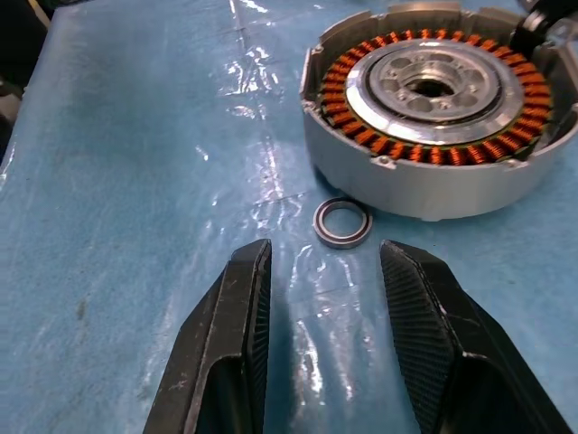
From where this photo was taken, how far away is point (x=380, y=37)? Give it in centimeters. 14.5cm
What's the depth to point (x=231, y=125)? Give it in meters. 0.169m
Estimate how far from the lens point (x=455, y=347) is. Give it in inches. 2.3in
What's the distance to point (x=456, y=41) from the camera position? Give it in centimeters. 13.8cm
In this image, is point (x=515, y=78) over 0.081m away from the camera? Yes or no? yes
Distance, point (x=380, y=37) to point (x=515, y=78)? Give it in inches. 2.1in
